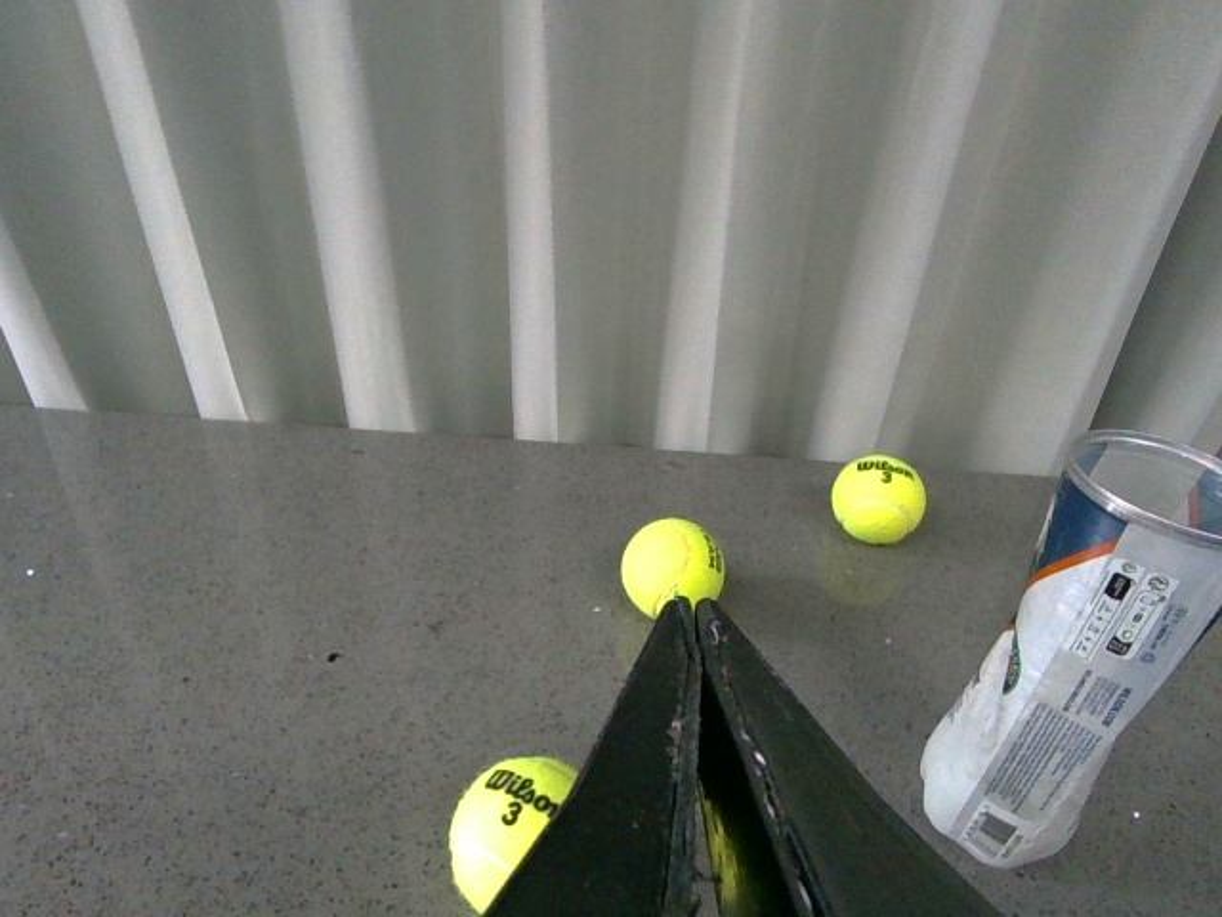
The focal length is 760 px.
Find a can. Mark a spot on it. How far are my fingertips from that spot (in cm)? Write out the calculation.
Where the fingertips would meet: pixel (677, 630), depth ≈ 10.2 cm
Can: pixel (1070, 640), depth ≈ 29.5 cm
Ahead = object depth - fingertip depth = 29.5 - 10.2 = 19.3 cm
Right of the fingertips ≈ 17.1 cm
Down from the fingertips ≈ 4.6 cm
Total distance = sqrt(ahead^2 + right^2 + down^2) = sqrt(19.3^2 + 17.1^2 + 4.6^2) = 26.2 cm
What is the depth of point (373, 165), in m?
0.581
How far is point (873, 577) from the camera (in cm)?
56.3
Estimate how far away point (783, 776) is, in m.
0.068
